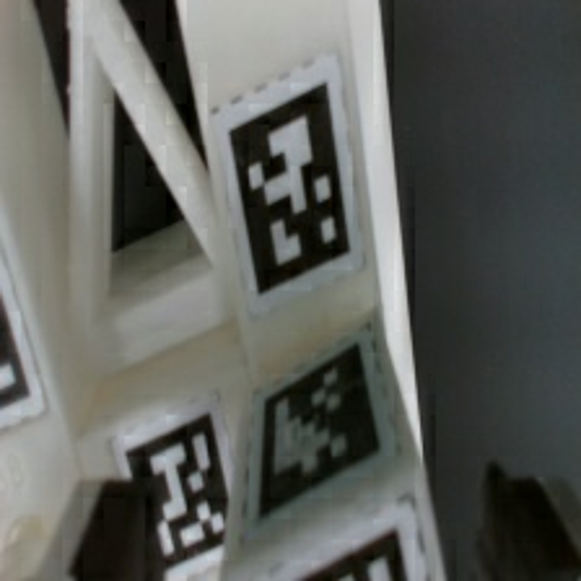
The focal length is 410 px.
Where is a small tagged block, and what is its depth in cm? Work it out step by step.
Pixel: (286, 151)
Edges: (229, 195), (352, 174)
Size in the image = √((352 - 229)² + (195 - 174)²) = 125 px
True size ≈ 2.6 cm
Distance = focal length · true size / size in the image = 410 · 2.6 / 125 = 8.5 cm
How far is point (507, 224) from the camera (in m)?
0.192
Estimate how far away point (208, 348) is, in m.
0.096
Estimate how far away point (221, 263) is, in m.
0.096
